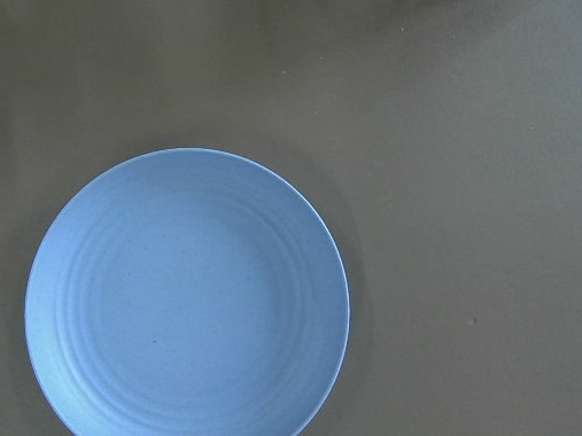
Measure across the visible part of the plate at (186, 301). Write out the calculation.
Actual span ≈ 22.4 cm
Opposite edges: (26, 292), (347, 292)
Span in pixels = 347 − 26 = 321 px
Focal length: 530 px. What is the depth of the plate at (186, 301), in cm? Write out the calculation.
Depth = focal length × actual span ÷ span in pixels = 530 × 22.4 ÷ 321 = 37.0 cm
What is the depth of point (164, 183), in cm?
39.7
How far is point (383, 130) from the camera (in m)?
0.413
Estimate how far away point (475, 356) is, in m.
0.395
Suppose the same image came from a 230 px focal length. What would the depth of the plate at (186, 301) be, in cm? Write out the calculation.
Depth = focal length × actual span ÷ span in pixels = 230 × 22.4 ÷ 321 = 16.0 cm
